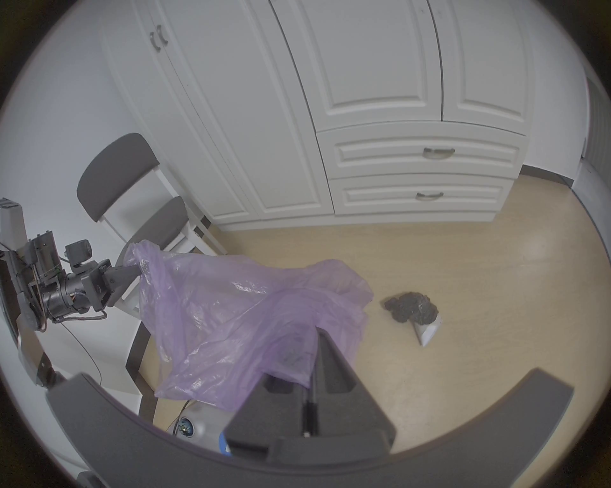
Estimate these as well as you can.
Assess if the surface at (154, 230) is at a larger distance from the camera than the surface at (327, 255).
a. No b. Yes

a. No

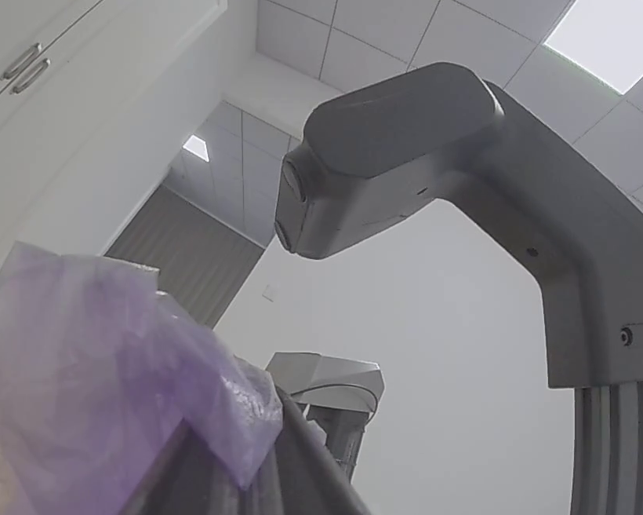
Assess if the surface at (265, 107) is at a larger distance from the camera than the surface at (369, 29).
a. No b. Yes

b. Yes

